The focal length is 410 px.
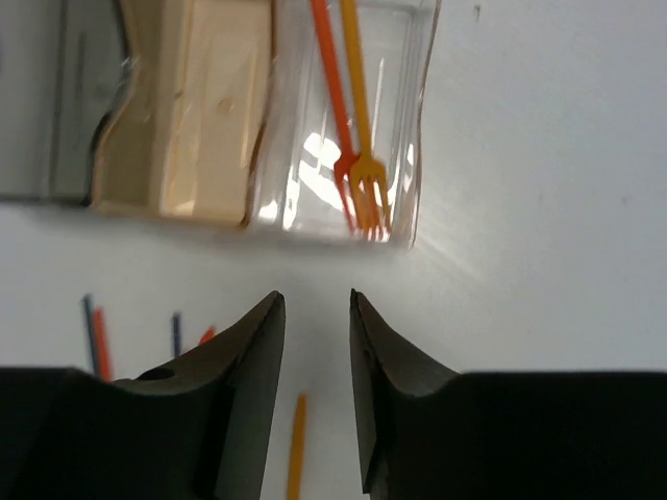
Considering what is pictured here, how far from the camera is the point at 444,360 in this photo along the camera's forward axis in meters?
0.263

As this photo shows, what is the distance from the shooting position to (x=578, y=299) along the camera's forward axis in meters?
0.260

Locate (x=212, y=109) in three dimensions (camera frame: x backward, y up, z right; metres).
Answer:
(-0.266, 0.096, -0.080)

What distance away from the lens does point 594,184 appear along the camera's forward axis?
0.851ft

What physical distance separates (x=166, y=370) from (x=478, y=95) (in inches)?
10.02

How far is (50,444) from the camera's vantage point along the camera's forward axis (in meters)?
0.033

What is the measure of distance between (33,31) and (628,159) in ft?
1.308

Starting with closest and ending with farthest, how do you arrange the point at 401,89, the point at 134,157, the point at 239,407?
the point at 239,407 < the point at 134,157 < the point at 401,89

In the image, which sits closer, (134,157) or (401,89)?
(134,157)

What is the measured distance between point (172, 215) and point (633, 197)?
298 mm

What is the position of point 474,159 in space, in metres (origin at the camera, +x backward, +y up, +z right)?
(-0.262, 0.062, 0.091)

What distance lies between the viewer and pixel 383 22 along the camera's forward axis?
26.1 cm

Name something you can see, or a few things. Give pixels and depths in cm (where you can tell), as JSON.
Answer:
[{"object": "clear bin", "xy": [412, 125]}, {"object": "red utensil", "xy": [337, 99], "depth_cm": 23.0}]

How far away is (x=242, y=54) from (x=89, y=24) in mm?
105

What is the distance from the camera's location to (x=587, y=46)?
25.8 centimetres

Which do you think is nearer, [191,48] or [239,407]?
[239,407]

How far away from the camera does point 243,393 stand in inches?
3.32

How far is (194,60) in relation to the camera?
266mm
